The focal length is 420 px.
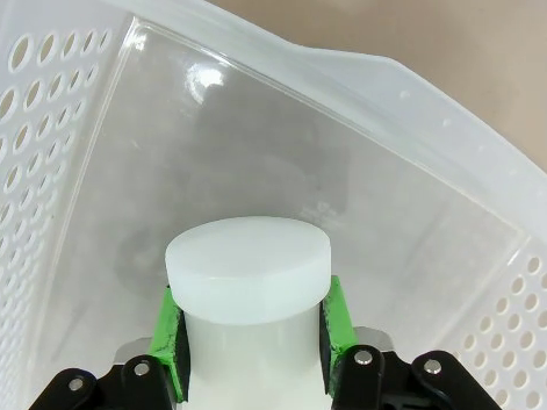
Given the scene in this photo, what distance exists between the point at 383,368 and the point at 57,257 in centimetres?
13.5

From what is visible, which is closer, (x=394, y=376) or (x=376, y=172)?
(x=394, y=376)

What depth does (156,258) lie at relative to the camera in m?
0.163

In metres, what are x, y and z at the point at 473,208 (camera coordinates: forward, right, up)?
(0.162, 0.083, -0.001)

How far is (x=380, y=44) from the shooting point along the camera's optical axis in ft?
0.436

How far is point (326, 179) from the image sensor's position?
6.03 inches

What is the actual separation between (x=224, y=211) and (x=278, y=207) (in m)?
0.020

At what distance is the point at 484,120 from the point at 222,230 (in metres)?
0.108

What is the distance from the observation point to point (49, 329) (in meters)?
0.178

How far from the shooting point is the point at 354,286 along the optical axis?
0.176 meters

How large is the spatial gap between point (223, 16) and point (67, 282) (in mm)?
127

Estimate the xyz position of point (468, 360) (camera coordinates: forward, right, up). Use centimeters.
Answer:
(17.5, 9.3, -7.2)

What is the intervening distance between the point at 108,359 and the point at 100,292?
1.71 inches

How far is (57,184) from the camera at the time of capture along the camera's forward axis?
5.47 inches

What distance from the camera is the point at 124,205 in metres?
0.152

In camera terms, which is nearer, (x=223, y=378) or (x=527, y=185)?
(x=223, y=378)

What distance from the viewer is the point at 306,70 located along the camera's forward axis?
132 mm

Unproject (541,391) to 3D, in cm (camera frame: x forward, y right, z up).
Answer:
(13.2, 10.8, -7.3)

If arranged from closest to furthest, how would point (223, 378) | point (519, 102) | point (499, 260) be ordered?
1. point (223, 378)
2. point (519, 102)
3. point (499, 260)

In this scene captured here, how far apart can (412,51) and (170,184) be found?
99 millimetres

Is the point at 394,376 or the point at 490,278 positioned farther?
the point at 490,278

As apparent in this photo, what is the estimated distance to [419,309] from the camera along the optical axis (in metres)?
0.185

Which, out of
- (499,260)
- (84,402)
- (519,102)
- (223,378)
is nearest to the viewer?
(84,402)
